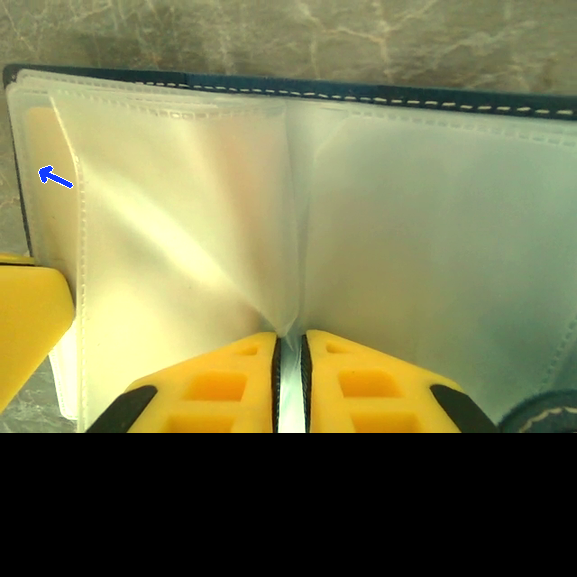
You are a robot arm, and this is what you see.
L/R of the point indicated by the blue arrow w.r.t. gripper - Left.
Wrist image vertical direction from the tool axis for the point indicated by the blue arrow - Up.
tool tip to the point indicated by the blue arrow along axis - 1 inch.
